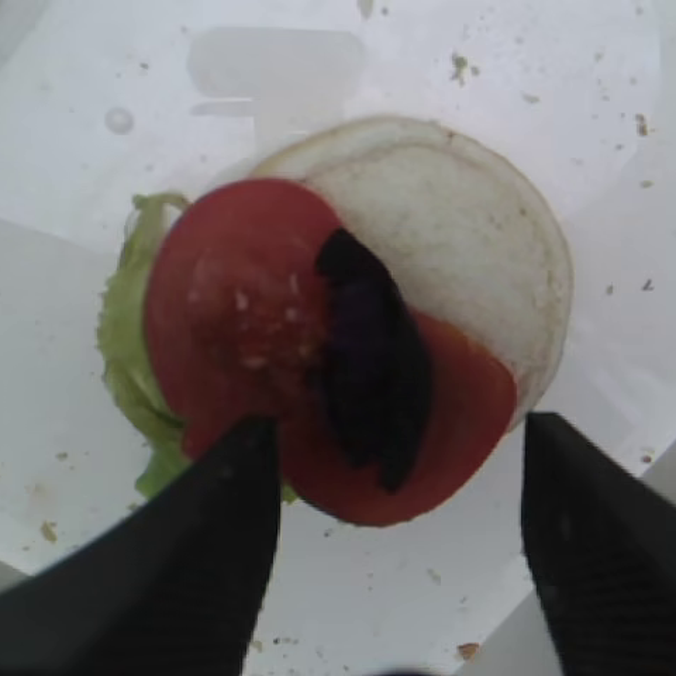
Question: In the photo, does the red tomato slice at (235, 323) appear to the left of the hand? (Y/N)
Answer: Y

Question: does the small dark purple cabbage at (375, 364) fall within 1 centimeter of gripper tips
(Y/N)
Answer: N

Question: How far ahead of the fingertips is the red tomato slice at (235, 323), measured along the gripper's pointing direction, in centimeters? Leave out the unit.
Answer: 3.0

